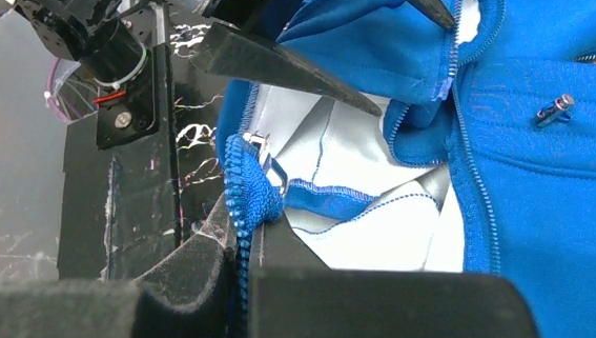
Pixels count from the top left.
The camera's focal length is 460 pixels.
Prompt: How far off is the point at [461, 59] from whoever took this picture?
Options: 2.9 inches | 11.3 inches | 22.3 inches | 5.8 inches
Response: 11.3 inches

Prompt: Please compare the point at [166, 97] and the point at [376, 3] and say which is nearer to the camera.
Options: the point at [166, 97] | the point at [376, 3]
Response: the point at [376, 3]

Prompt: Depth to the point at [16, 15], please.
Options: 25.9 inches | 44.8 inches
Response: 25.9 inches

Prompt: For my depth test, please say which of the point at [546, 223] and the point at [147, 154] is the farther object.
Options: the point at [147, 154] | the point at [546, 223]
Response: the point at [147, 154]

Prompt: So how far away from us is the point at [152, 258] in this picture?
Options: 27.2 inches | 8.3 inches | 15.0 inches
Response: 15.0 inches

